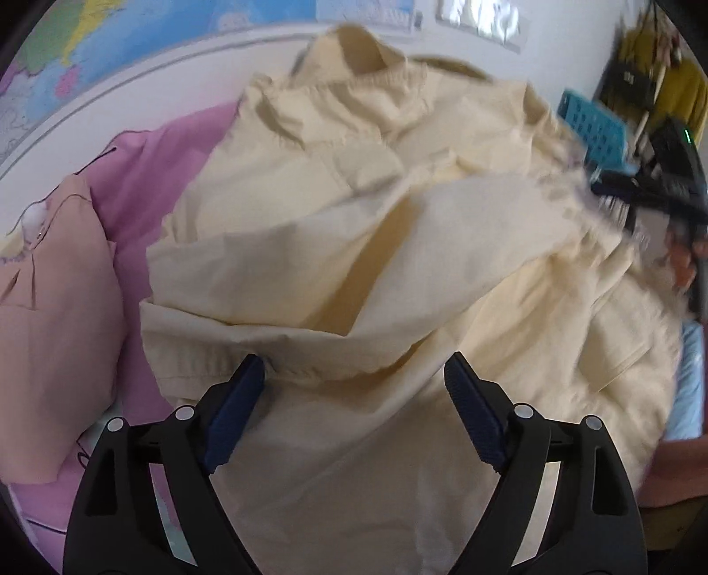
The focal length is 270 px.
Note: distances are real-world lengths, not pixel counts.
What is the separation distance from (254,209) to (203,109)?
16.8cm

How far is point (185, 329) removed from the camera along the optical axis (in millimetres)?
104

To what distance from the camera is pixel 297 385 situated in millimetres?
111

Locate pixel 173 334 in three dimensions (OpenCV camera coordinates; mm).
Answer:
(-83, 24, 104)

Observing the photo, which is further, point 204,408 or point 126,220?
point 126,220

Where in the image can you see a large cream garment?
[398,230]

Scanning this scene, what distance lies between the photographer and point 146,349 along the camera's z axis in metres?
0.10

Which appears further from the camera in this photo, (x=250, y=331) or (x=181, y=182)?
(x=181, y=182)

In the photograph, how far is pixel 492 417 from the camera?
69 millimetres

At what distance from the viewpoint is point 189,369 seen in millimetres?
104

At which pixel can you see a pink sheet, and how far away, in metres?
[146, 177], 0.202 metres

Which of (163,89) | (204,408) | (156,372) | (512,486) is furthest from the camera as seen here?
(163,89)

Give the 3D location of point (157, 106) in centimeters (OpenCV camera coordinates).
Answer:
(-19.7, -17.7, 17.7)

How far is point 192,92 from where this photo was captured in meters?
0.19

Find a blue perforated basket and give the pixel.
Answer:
(593, 124)

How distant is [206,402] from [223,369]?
0.111 feet

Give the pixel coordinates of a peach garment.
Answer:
(49, 310)

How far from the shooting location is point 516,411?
6.7cm

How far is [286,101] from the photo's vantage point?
194 mm

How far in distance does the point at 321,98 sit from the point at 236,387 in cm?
23.2

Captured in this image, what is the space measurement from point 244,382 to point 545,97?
81.0 cm
